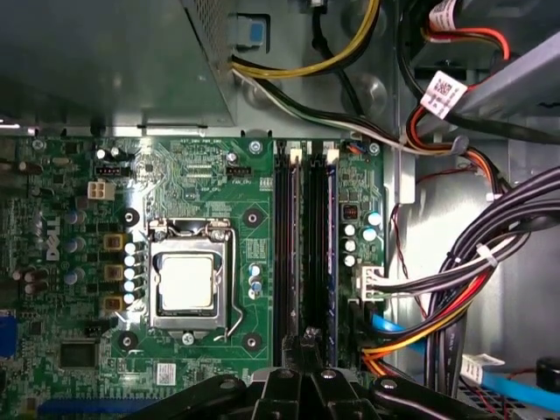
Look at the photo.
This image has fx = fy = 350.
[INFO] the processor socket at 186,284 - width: 3.2 centimeters
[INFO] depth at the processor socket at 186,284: 20.5 centimeters
